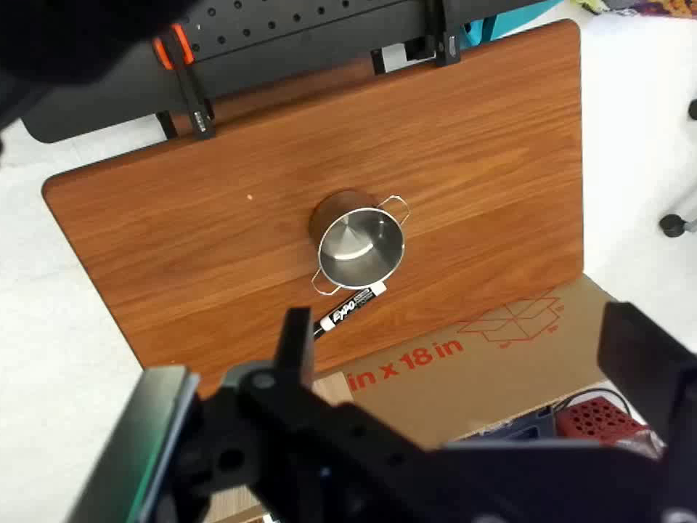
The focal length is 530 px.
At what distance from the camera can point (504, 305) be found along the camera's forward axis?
2.391 ft

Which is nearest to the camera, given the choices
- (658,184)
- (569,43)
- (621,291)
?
(569,43)

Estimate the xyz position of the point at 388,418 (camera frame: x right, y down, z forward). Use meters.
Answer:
(0.048, 0.187, 0.635)

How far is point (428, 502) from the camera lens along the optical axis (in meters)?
0.073

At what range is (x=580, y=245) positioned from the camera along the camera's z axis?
0.711 m

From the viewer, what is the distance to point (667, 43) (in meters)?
1.308

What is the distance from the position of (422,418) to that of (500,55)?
0.416 m

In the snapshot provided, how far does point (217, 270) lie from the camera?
0.604m

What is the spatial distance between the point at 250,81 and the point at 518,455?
0.515 metres

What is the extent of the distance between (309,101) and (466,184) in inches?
8.23

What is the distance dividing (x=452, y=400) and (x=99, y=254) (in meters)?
0.426

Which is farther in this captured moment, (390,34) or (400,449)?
(390,34)

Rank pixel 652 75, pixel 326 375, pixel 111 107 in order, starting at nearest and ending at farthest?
pixel 111 107
pixel 326 375
pixel 652 75

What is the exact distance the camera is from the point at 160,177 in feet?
1.787

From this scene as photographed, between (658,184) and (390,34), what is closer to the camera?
(390,34)

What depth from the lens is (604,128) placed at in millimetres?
1376

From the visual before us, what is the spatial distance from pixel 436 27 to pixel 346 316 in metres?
0.348

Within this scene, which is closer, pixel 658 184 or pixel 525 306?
pixel 525 306

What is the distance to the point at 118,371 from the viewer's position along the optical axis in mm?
1499

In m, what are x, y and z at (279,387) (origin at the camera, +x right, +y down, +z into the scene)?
(-0.014, 0.026, 0.111)

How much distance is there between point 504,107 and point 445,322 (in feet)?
0.941

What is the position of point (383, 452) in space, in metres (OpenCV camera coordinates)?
(0.006, 0.031, 0.085)

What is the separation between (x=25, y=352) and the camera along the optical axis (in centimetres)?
140.5
